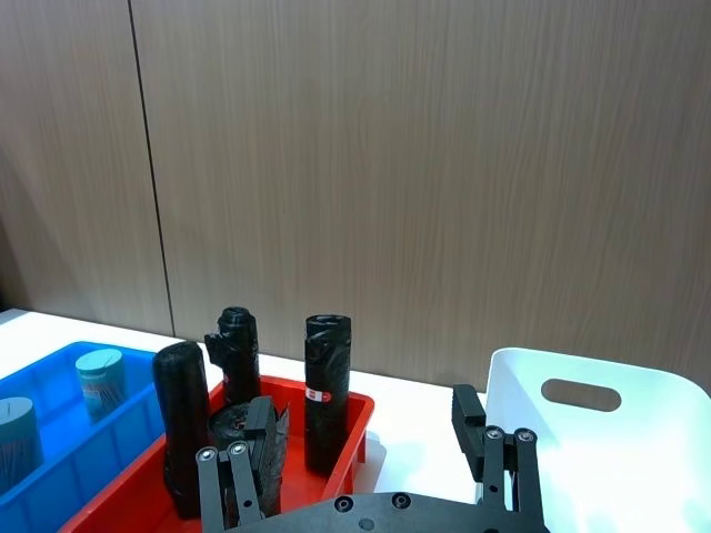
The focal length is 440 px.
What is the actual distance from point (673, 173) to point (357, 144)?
353mm

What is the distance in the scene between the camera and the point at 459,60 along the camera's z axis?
0.491 metres

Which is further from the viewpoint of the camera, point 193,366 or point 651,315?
point 651,315

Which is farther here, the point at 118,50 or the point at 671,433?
the point at 118,50

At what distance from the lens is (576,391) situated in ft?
1.834

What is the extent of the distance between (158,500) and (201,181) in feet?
1.382

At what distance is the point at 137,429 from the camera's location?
0.468 metres

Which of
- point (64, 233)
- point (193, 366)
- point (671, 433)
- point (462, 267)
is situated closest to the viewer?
point (193, 366)

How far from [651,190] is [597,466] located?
11.99 inches

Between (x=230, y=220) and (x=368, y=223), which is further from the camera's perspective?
(x=230, y=220)

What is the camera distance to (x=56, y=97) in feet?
2.179

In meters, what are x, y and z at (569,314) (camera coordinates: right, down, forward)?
(0.265, 0.059, 0.536)

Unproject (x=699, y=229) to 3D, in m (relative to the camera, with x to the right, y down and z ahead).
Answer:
(0.372, -0.041, 0.466)

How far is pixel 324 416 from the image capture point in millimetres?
432

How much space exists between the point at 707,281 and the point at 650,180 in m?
0.130

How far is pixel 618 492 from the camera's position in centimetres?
43.7

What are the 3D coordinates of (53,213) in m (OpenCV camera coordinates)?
(-0.511, -0.091, 0.739)

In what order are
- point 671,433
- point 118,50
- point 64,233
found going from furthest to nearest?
1. point 64,233
2. point 118,50
3. point 671,433

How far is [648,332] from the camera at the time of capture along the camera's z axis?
0.513m

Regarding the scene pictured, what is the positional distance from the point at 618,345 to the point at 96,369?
615mm

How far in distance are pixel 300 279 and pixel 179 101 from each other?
0.995 feet

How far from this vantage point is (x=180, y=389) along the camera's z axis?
360 millimetres

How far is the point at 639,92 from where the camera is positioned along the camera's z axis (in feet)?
1.468
